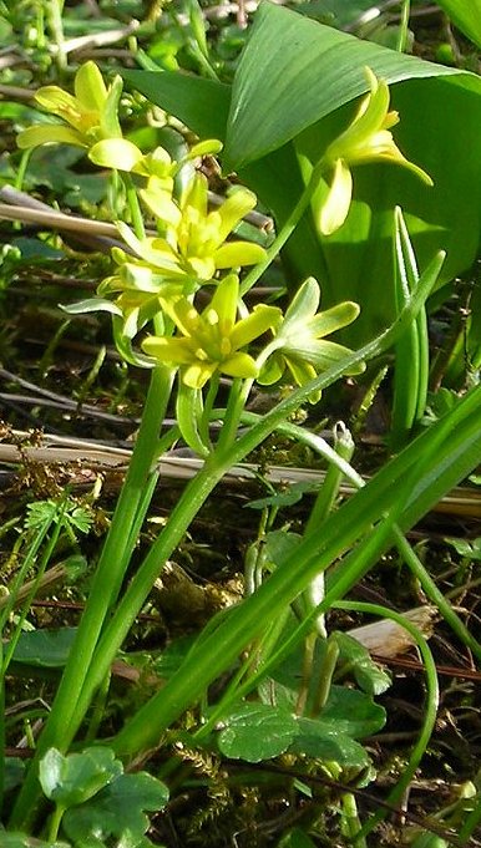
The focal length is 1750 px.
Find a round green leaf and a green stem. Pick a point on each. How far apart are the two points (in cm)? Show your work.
Round green leaf: pixel (257, 732), depth ≈ 32.4 cm
Green stem: pixel (162, 553), depth ≈ 31.4 cm
Gap across the image ≈ 3.8 cm
Depth gap = 32.4 - 31.4 = 1.0 cm
Total distance = √(gap across the image² + depth gap²) = √(3.8² + 1.0²) = 3.9 cm
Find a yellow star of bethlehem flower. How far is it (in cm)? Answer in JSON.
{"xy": [361, 152], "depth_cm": 31.2}
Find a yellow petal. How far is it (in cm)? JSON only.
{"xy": [337, 199], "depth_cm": 30.7}
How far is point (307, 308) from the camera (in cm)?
30.5
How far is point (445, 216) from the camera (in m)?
0.470
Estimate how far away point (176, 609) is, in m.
0.397
